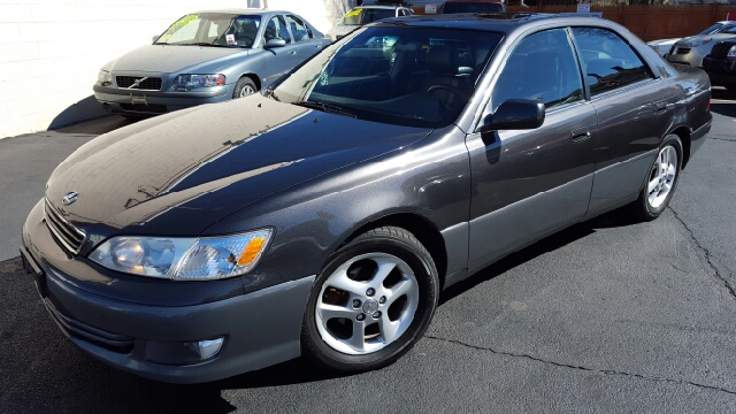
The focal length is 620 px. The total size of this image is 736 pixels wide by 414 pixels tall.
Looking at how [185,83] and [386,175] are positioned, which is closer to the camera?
[386,175]

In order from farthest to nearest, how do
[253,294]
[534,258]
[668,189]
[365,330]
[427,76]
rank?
1. [668,189]
2. [534,258]
3. [427,76]
4. [365,330]
5. [253,294]

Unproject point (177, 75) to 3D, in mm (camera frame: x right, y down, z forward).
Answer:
(-2339, -1618, 7613)

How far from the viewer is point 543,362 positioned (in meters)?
3.02

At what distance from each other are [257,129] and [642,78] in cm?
284

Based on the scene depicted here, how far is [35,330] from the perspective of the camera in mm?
3240

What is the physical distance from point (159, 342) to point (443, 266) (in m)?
1.45

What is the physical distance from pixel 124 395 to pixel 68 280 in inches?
24.1

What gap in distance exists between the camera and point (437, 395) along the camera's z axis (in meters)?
2.77

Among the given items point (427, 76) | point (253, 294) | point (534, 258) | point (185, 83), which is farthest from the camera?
point (185, 83)

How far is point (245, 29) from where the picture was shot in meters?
9.07

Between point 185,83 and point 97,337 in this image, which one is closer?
point 97,337

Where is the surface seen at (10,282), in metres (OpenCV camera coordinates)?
(-2.19, 0.46, 3.79)

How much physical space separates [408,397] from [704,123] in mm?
3854

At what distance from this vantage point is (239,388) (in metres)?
2.81

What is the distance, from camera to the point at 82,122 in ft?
29.8

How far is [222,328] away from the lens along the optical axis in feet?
7.66

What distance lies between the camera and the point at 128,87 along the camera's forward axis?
25.5ft

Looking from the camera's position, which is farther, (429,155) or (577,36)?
(577,36)

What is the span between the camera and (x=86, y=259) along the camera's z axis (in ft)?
8.12

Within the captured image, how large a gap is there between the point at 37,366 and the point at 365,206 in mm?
1751

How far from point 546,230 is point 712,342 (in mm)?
1050

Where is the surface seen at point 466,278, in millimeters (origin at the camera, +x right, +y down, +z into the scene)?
(579, 423, 3646)
